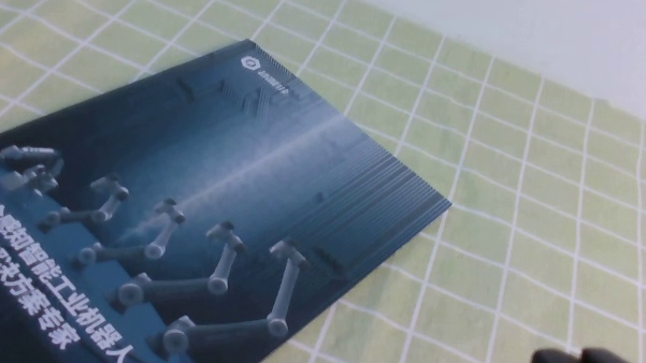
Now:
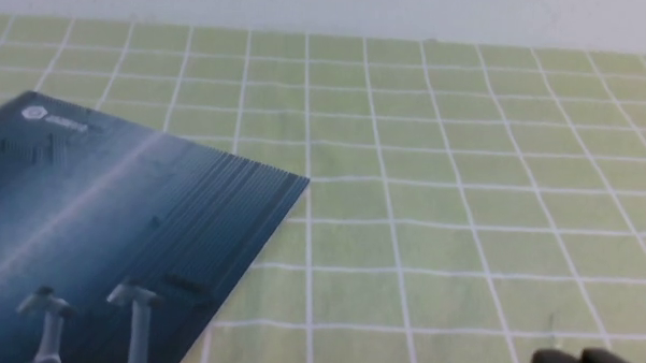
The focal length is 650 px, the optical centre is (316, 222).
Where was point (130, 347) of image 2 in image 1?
[277, 295]
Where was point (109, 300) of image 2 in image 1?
[271, 250]
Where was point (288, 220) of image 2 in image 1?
[422, 234]
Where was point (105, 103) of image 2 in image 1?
[305, 70]
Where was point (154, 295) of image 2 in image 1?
[304, 260]
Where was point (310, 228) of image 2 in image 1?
[436, 248]
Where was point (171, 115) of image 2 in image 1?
[355, 100]
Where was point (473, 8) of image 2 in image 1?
out of view
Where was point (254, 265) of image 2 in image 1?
[384, 264]
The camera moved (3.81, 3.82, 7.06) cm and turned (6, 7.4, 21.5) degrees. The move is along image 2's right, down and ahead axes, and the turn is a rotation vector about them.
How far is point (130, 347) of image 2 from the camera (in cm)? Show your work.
In image 1: (277, 295)
Lens distortion: small
With the camera's turn undone = (277, 295) rotated by (-6, -7.4, -21.5) degrees = (236, 390)
Parallax in x = 236 - 130 = 106 px
Pixels from centre = 236 - 316 = -80 px
Depth = (focal length · move right - pixels from centre · move ahead) / parallax = (650 · 3.81 - (-80) · 7.06) / 106 = (2476.5 - (-564.8)) / 106 = 3041.3 / 106 = 28.7 cm
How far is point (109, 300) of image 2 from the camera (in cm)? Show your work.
In image 1: (271, 250)
Lens distortion: small
With the camera's turn undone = (271, 250) rotated by (-6, -7.4, -21.5) degrees = (213, 349)
Parallax in x = 213 - 109 = 104 px
Pixels from centre = 213 - 316 = -103 px
Depth = (focal length · move right - pixels from centre · move ahead) / parallax = (650 · 3.81 - (-103) · 7.06) / 104 = (2476.5 - (-727.18)) / 104 = 3203.68 / 104 = 30.8 cm
